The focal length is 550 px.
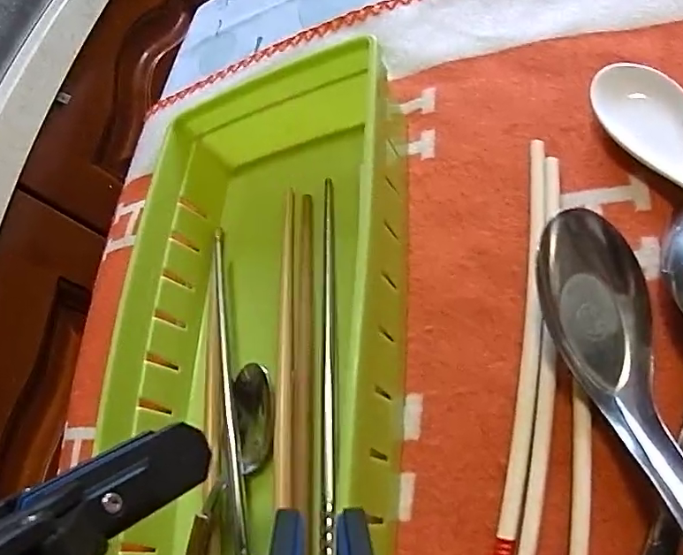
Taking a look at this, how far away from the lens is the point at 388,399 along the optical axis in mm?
173

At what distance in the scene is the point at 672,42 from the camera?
19.6 centimetres

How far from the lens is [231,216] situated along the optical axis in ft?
0.909

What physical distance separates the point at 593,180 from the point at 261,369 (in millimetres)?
148

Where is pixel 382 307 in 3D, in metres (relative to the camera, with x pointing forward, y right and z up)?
(0.178, 0.013, -0.010)

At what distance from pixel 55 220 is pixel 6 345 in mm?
109

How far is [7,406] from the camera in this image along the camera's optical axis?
12.56 inches

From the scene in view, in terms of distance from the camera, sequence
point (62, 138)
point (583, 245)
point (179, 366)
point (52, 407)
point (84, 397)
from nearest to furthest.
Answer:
point (583, 245) → point (179, 366) → point (84, 397) → point (52, 407) → point (62, 138)

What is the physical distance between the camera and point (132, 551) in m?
0.187

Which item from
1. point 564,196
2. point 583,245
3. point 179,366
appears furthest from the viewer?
point 179,366

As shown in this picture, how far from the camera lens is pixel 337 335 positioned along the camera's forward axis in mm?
210

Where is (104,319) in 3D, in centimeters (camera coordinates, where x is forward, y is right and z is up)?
(29.9, -14.0, -2.1)

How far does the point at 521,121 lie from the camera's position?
217 millimetres

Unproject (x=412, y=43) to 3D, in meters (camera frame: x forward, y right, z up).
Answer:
(0.273, 0.038, 0.128)

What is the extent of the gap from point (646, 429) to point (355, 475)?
86mm

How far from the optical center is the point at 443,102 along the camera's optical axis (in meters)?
0.243

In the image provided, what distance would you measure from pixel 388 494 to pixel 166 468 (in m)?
0.071

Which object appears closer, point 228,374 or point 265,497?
point 265,497

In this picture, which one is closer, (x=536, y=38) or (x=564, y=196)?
(x=564, y=196)

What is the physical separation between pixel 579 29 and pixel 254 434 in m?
0.237

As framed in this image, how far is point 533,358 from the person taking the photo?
0.168 meters

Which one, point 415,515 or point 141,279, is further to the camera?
point 141,279

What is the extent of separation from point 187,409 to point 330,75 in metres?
0.165
